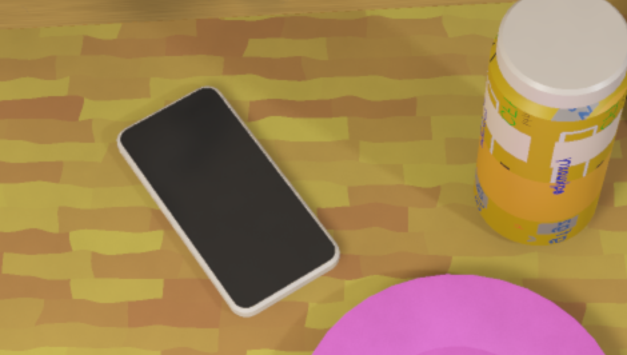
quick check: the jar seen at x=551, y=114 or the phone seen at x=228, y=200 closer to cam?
the jar
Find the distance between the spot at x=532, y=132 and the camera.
0.734 m
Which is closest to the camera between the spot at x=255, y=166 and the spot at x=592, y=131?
the spot at x=592, y=131
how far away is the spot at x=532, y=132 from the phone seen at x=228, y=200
0.194 m
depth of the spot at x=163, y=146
0.865 m
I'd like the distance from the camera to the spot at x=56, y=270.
0.834 m
